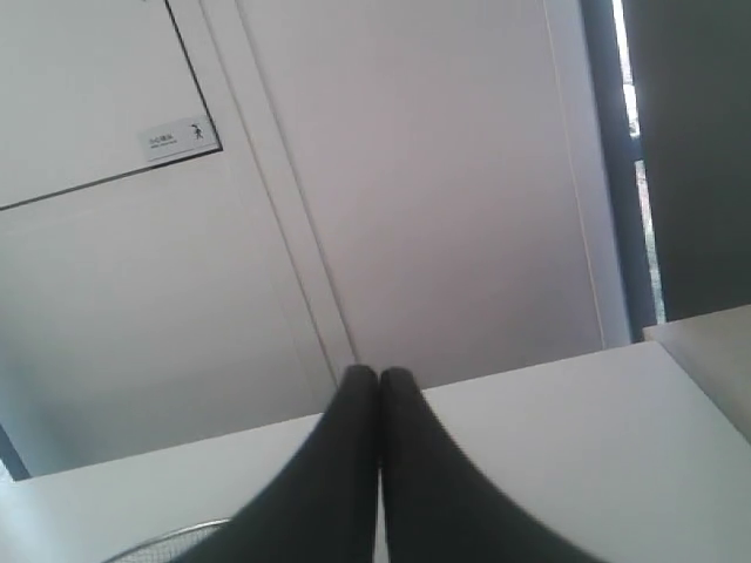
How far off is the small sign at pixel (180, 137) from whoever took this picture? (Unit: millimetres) It's 1197 millimetres away.
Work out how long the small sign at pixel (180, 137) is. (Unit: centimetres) Approximately 15 centimetres.
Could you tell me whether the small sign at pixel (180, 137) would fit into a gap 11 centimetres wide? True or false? True
